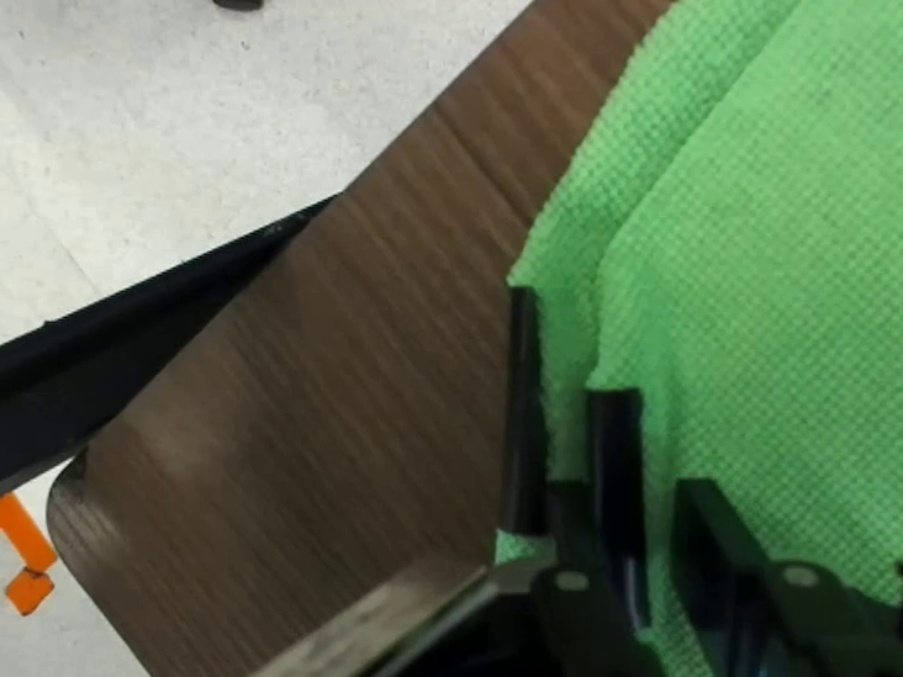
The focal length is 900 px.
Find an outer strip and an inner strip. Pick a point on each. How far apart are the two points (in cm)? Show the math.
Outer strip: pixel (524, 407), depth ≈ 17.7 cm
Inner strip: pixel (616, 456), depth ≈ 16.7 cm
Gap in the image plane ≈ 1.9 cm
Depth gap = 17.7 - 16.7 = 1.0 cm
Straight-line distance = sqrt(gap in the image plane^2 + depth gap^2) = sqrt(1.9^2 + 1.0^2) = 2.1 cm
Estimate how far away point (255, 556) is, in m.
0.207
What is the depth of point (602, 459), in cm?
16.8
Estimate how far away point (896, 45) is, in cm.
15.3
